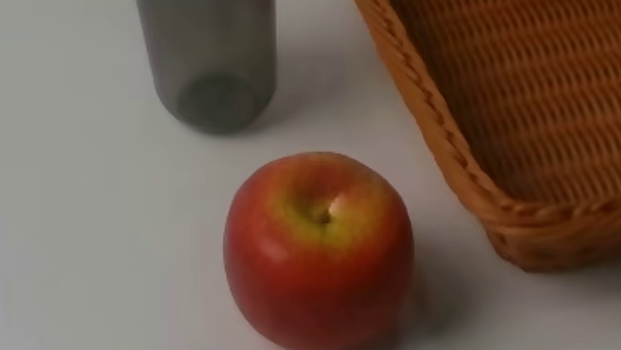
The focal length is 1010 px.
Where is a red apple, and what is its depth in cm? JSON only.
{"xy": [318, 252], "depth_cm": 37.6}
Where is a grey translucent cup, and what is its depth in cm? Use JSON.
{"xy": [200, 14], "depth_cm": 44.3}
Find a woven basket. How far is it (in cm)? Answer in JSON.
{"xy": [620, 225], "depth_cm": 39.1}
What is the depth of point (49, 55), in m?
0.545
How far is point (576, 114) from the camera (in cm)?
49.8
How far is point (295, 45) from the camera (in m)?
0.550
